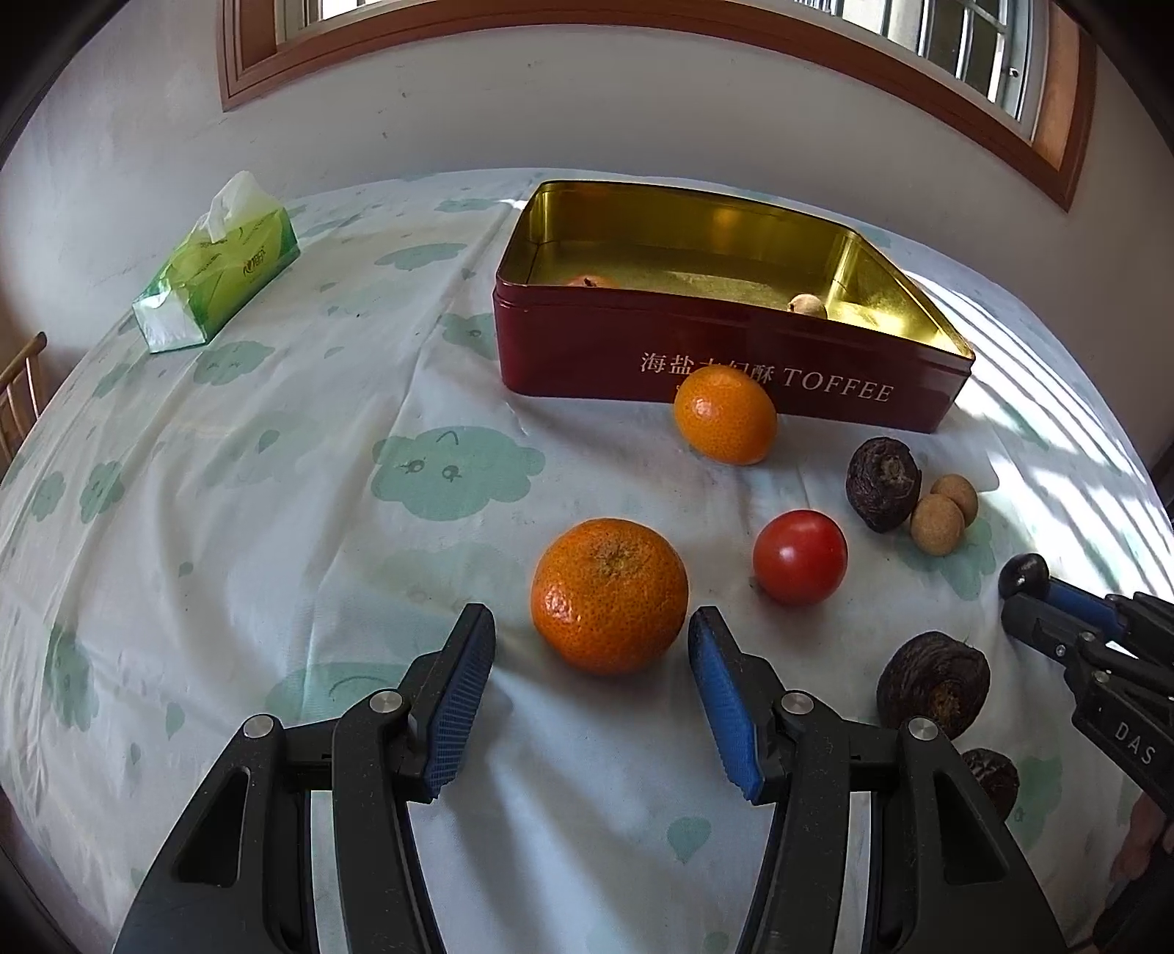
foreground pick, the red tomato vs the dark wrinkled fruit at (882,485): the red tomato
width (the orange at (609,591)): 39 mm
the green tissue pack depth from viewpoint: 227 mm
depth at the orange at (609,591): 104 mm
